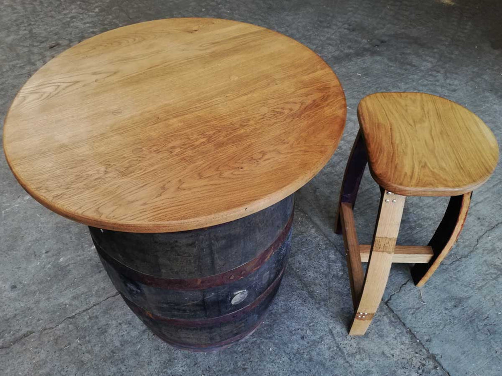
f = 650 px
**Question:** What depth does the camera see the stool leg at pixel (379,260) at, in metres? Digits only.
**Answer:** 2.109

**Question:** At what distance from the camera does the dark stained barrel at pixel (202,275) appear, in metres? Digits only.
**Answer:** 1.900

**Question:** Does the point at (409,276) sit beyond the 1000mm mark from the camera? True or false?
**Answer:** true

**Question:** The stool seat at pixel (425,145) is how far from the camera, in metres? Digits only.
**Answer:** 2.053

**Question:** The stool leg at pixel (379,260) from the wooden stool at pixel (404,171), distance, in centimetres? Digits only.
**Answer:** 33.3

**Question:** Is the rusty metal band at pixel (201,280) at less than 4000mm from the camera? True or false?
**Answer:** true

